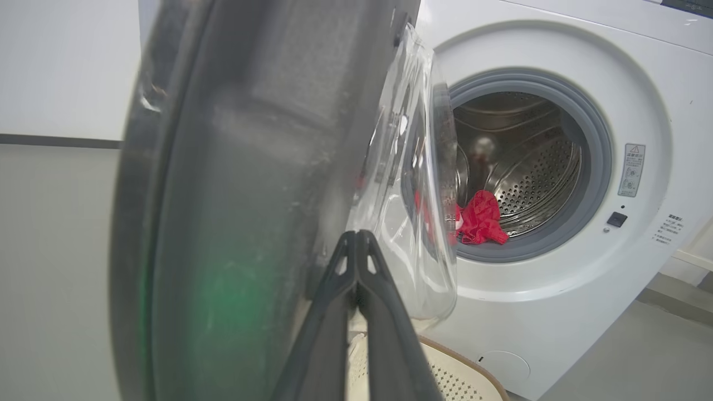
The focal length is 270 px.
Depth reading at pixel column 502, row 338? 0.559 m
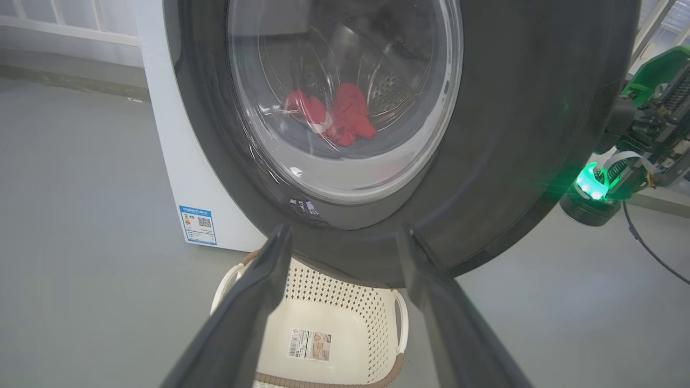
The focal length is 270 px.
Depth reading at pixel column 518, row 350? 0.576 m
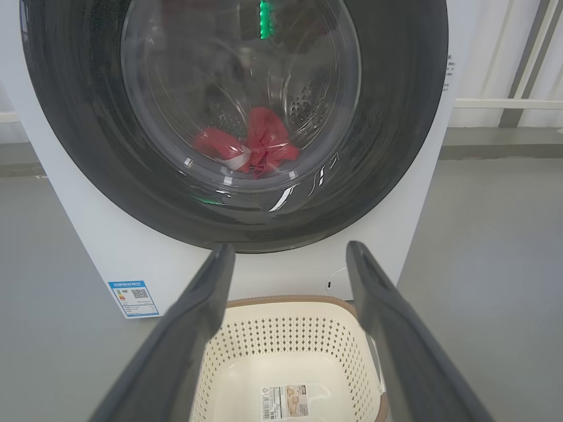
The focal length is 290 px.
Depth reading at pixel column 452, row 262? 0.747 m
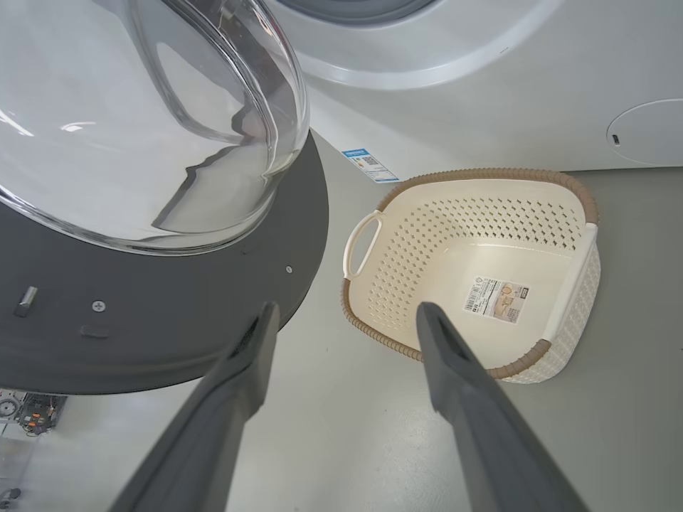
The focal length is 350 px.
Depth reading at pixel column 445, row 169? 0.597 m
